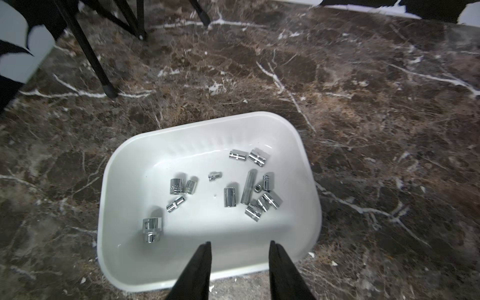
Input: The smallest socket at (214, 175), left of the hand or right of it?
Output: Confirmed: left.
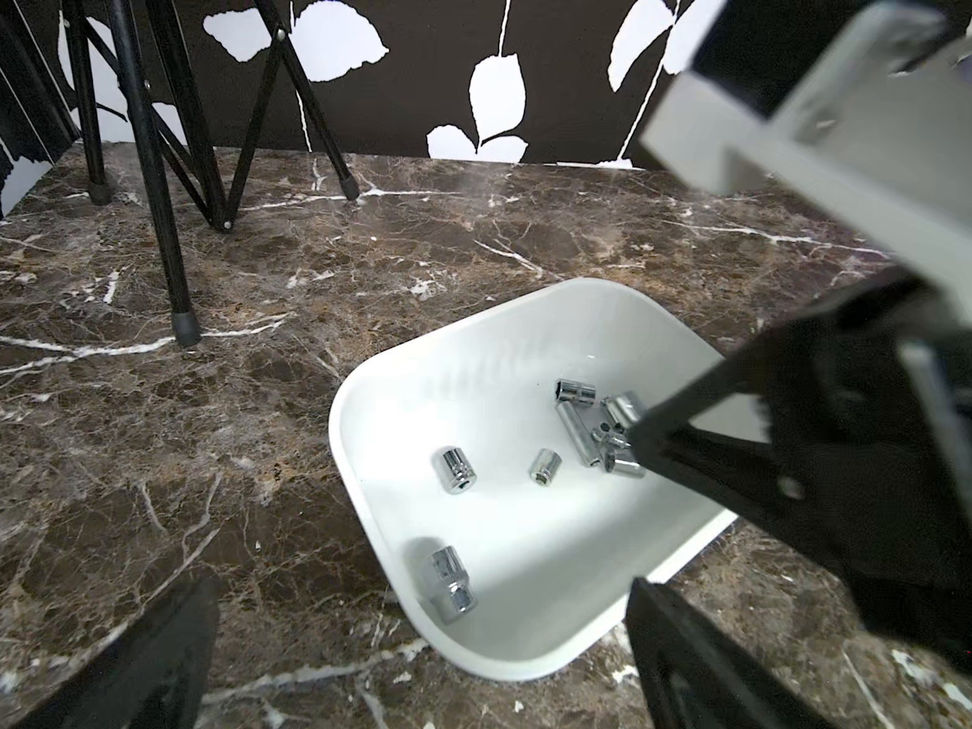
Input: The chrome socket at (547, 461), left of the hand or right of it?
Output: Confirmed: right.
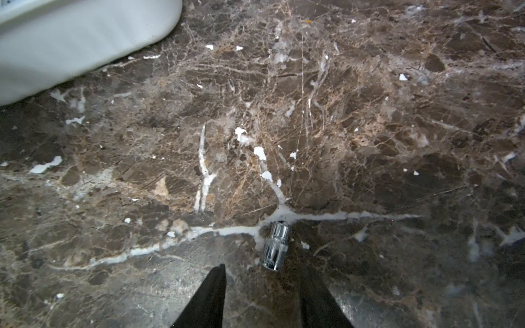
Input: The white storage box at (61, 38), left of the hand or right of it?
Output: Confirmed: left.
